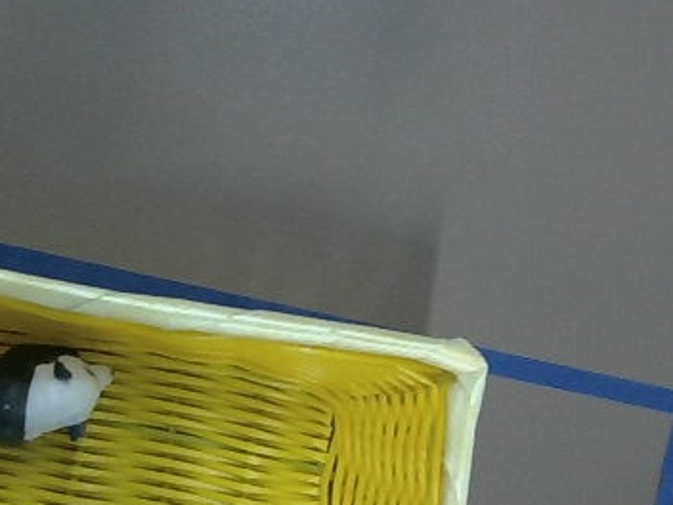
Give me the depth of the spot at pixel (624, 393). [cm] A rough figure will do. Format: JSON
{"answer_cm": 39}
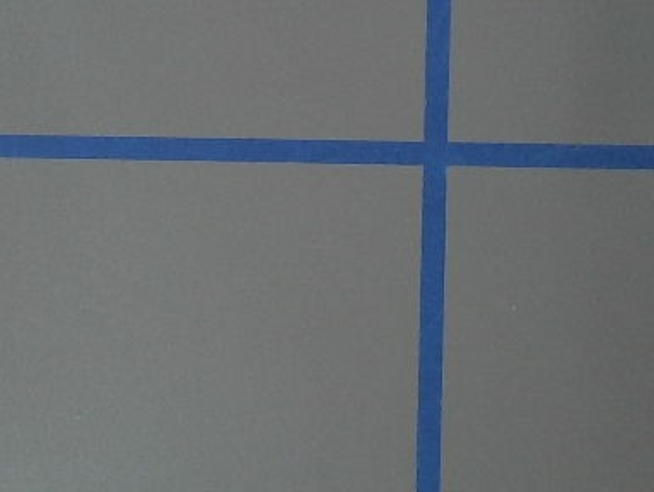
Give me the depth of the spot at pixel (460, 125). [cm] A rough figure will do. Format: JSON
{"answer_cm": 33}
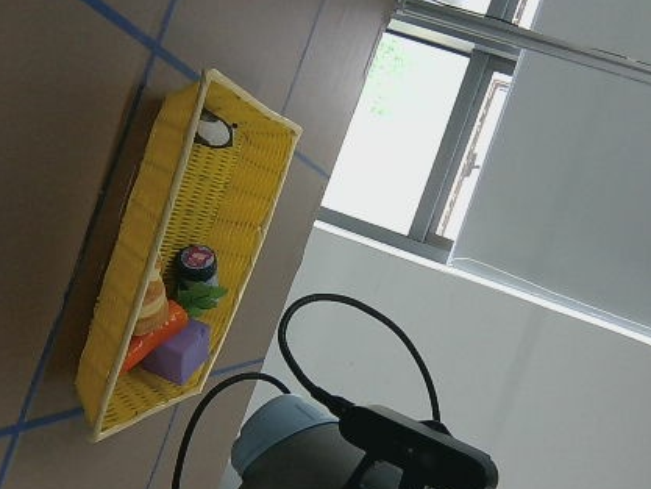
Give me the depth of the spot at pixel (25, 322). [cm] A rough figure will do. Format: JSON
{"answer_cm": 68}
